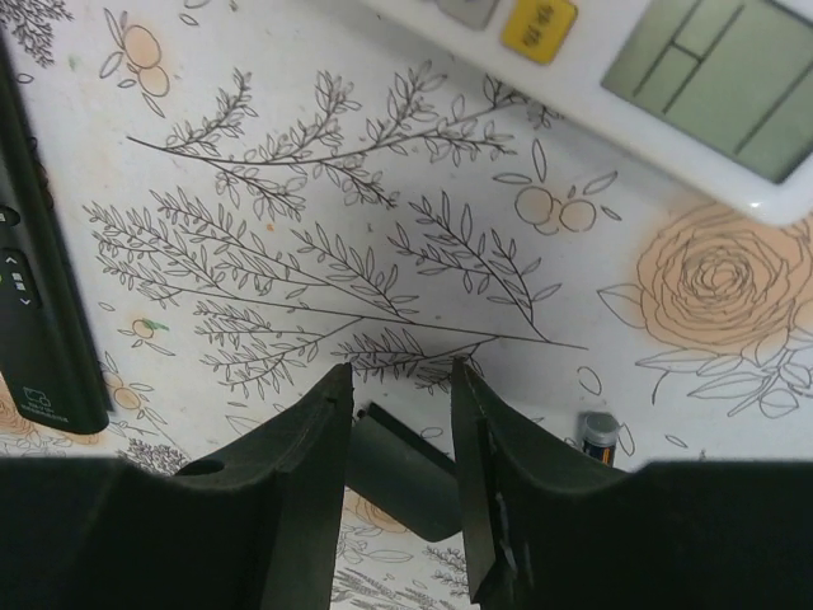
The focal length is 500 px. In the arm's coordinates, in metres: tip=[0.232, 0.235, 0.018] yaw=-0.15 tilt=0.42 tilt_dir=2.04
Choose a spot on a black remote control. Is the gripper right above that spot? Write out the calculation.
Black remote control: at (48, 367)
Spot straight below the gripper: (407, 363)
Gap right in the image: about -0.130 m
Gap up in the image: about -0.017 m
Image right, in the arm's axes = (cos(yaw), sin(yaw)) = (cos(-0.15), sin(-0.15)) = (0.989, -0.149)
Image up, in the arm's axes = (-sin(yaw), cos(yaw)) = (0.149, 0.989)
Move = gap right * image right + gap up * image up = -0.130 * (0.989, -0.149) + (-0.017) * (0.149, 0.989) = (-0.131, 0.003) m
Goal = tip + move = (0.232, 0.235) + (-0.131, 0.003) = (0.101, 0.238) m
Length of the move = sqrt((-0.131)^2 + 0.003^2) = 0.131 m
Lined up (within 0.02 m)? 0.131 >= 0.02, so no
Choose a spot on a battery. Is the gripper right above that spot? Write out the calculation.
Battery: at (600, 441)
Spot straight below the gripper: (407, 363)
Gap right in the image: about 0.059 m
Gap up in the image: about -0.015 m
Image right, in the arm's axes = (cos(yaw), sin(yaw)) = (cos(-0.15), sin(-0.15)) = (0.989, -0.149)
Image up, in the arm's axes = (-sin(yaw), cos(yaw)) = (0.149, 0.989)
Move = gap right * image right + gap up * image up = 0.059 * (0.989, -0.149) + (-0.015) * (0.149, 0.989) = (0.056, -0.024) m
Goal = tip + move = (0.232, 0.235) + (0.056, -0.024) = (0.288, 0.211) m
Length of the move = sqrt(0.056^2 + (-0.024)^2) = 0.061 m
Lined up (within 0.02 m)? 0.061 >= 0.02, so no
